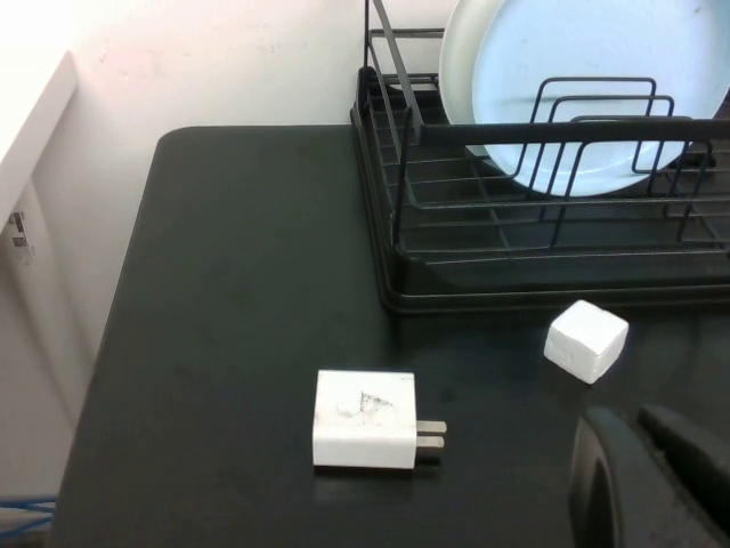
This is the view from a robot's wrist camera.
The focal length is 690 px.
The breadth of the white cube at pixel (584, 338) is about 47 millimetres.
The range from the camera to the plate at pixel (570, 69) is 543 millimetres.
